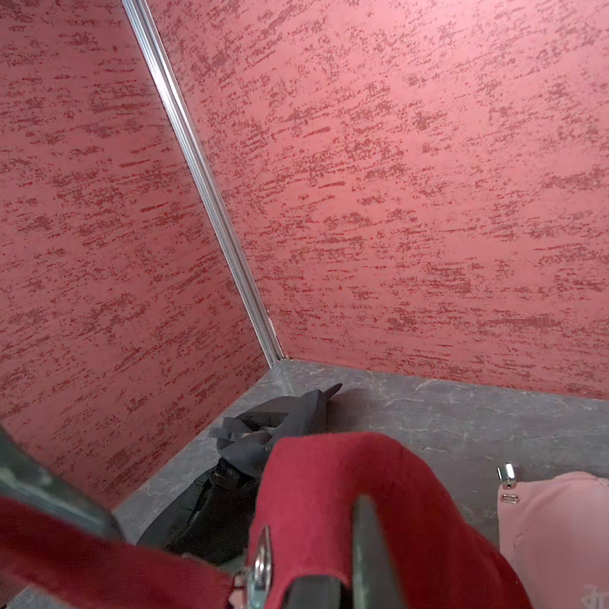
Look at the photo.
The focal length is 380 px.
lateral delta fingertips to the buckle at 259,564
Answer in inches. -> 0.7 in left.
